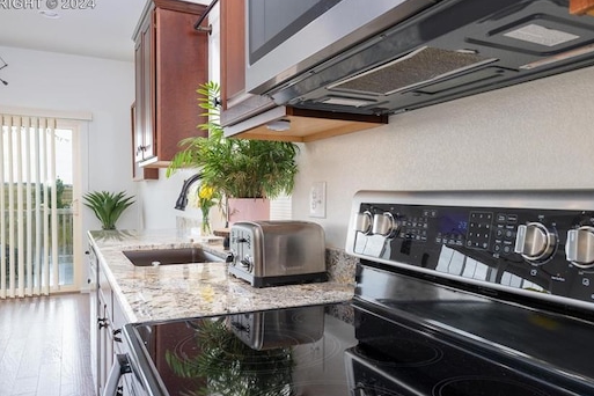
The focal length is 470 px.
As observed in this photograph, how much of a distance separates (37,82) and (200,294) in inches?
191

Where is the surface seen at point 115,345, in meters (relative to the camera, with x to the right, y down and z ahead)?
(-0.55, 0.45, 1.45)

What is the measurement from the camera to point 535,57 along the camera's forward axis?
70cm

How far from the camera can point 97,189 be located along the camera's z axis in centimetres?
547

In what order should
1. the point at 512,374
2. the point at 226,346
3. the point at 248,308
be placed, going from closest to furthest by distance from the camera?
1. the point at 512,374
2. the point at 226,346
3. the point at 248,308

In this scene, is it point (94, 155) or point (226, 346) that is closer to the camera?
point (226, 346)

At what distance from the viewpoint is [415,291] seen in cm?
99

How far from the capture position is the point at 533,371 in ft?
2.31

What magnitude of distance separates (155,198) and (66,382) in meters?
2.26

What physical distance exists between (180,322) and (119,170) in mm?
4929

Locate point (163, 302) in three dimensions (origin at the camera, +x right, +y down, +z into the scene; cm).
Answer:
(-31, 25, 113)

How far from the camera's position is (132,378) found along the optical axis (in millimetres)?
881

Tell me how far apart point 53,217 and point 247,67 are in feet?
16.4

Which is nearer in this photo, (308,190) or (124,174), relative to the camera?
(308,190)

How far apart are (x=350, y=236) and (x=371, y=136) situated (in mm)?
307

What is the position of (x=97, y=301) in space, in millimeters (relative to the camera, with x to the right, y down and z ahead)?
(-933, 489, 2264)

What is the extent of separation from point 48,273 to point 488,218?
5.51 m

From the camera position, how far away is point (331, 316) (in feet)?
3.55

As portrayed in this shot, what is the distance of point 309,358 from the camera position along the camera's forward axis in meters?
0.82

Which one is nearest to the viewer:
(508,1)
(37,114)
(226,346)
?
(508,1)

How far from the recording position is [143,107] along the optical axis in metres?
3.26

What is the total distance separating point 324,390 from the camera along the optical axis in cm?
67

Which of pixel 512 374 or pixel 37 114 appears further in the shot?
pixel 37 114
